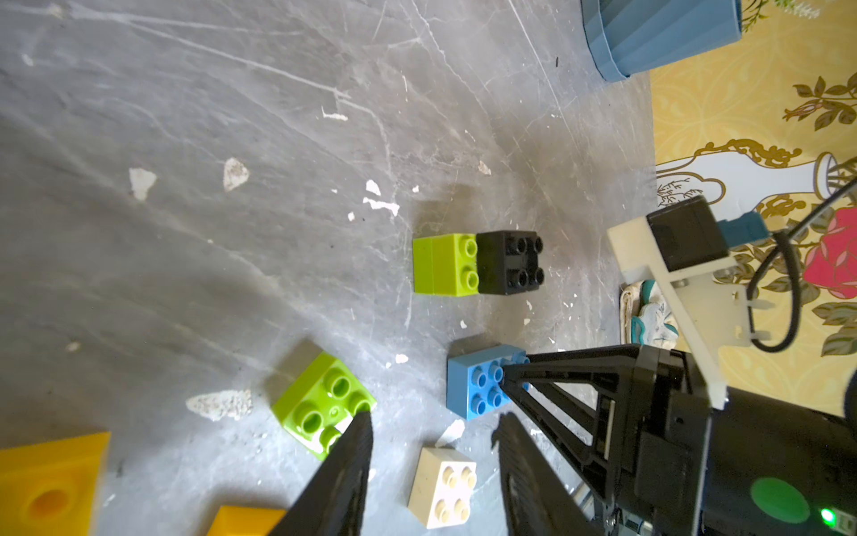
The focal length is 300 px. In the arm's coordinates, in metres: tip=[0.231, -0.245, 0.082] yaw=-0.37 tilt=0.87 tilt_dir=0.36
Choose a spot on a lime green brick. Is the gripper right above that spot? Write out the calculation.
Lime green brick: pixel (326, 397)
Where the gripper would land: (352, 385)
Error right in the picture ≈ -0.012 m
Error up in the picture ≈ -0.002 m
Picture right, in the arm's axes = (cos(yaw), sin(yaw)) = (cos(-0.37), sin(-0.37)) = (0.932, -0.362)
Picture up, in the arm's axes = (-sin(yaw), cos(yaw)) = (0.362, 0.932)
Move = error right × picture right + error up × picture up = -0.012 × (0.932, -0.362) + (-0.002) × (0.362, 0.932) = (-0.012, 0.002) m
Goal = tip + move = (0.231, -0.245) + (-0.012, 0.002) = (0.219, -0.243) m
Length of the move = √((-0.012)² + 0.002²) = 0.012 m
Lined up (within 0.02 m)? 0.012 < 0.02, so yes
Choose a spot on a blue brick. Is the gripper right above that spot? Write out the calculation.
Blue brick: pixel (474, 373)
Where the gripper would land: (352, 385)
Error right in the picture ≈ 0.083 m
Error up in the picture ≈ -0.011 m (as if seen from straight overhead; perspective puts the point's pixel above the landing spot)
Picture right, in the arm's axes = (cos(yaw), sin(yaw)) = (cos(-0.37), sin(-0.37)) = (0.932, -0.362)
Picture up, in the arm's axes = (-sin(yaw), cos(yaw)) = (0.362, 0.932)
Move = error right × picture right + error up × picture up = 0.083 × (0.932, -0.362) + (-0.011) × (0.362, 0.932) = (0.073, -0.040) m
Goal = tip + move = (0.231, -0.245) + (0.073, -0.040) = (0.304, -0.285) m
Length of the move = √(0.073² + (-0.040)²) = 0.083 m
Lined up (within 0.02 m)? 0.083 ≥ 0.02, so no
